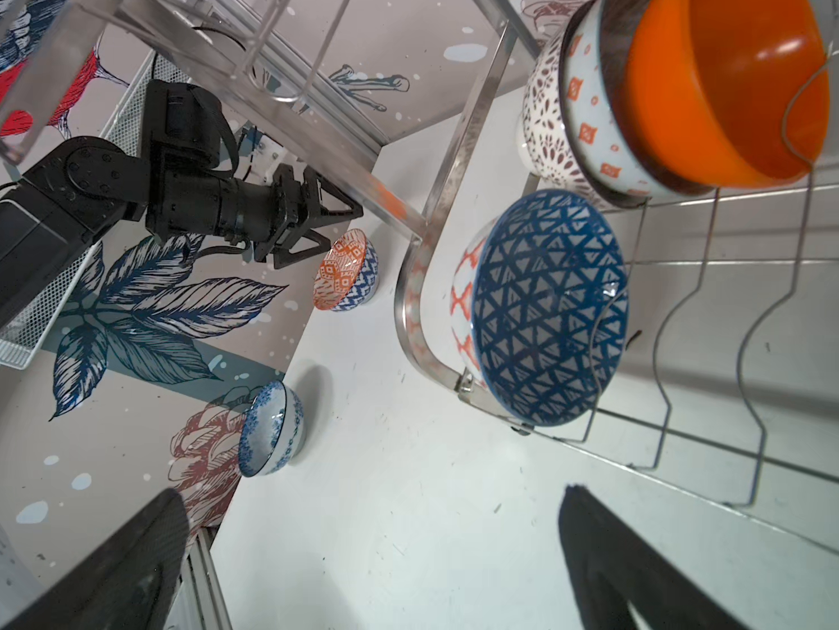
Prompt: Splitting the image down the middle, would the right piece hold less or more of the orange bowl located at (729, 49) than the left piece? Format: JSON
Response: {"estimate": "more"}

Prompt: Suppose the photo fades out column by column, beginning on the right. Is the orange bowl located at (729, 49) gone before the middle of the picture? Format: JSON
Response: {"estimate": "yes"}

